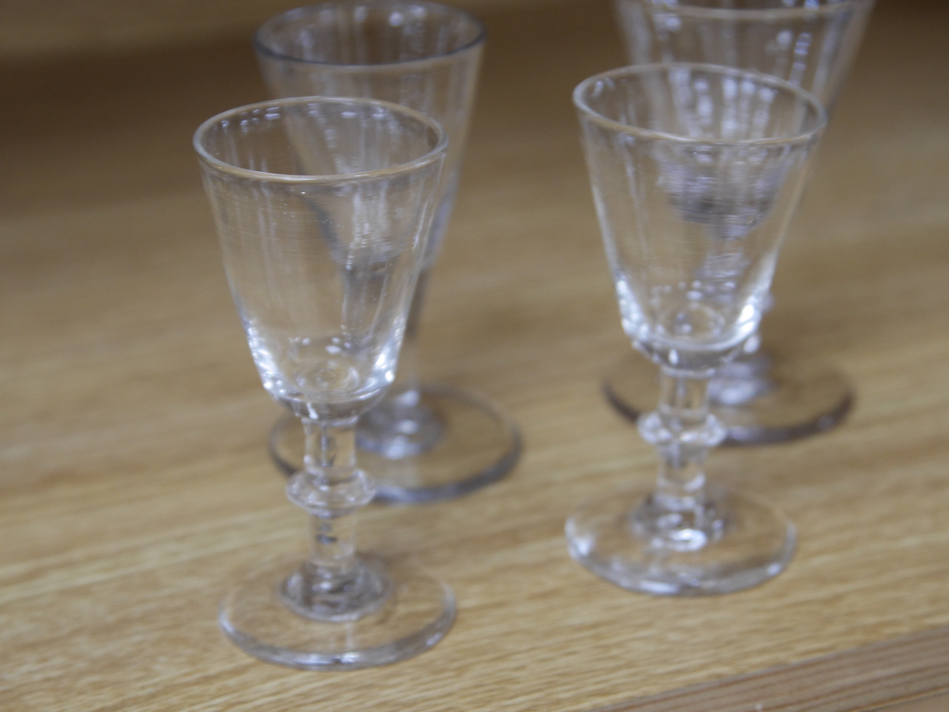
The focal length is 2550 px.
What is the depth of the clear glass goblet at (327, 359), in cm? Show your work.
Edges: (320, 96), (327, 668)
Actual size ≈ 13.6 cm
Size in the image = √((327 - 320)² + (668 - 96)²) = 572 px
Depth = focal length × actual size / size in the image = 2550 × 13.6 / 572 = 60.6 cm
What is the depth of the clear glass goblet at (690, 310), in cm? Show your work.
Edges: (700, 63), (690, 595)
Actual size ≈ 13.3 cm
Size in the image = √((700 - 690)² + (595 - 63)²) = 532 px
Depth = focal length × actual size / size in the image = 2550 × 13.3 / 532 = 63.8 cm
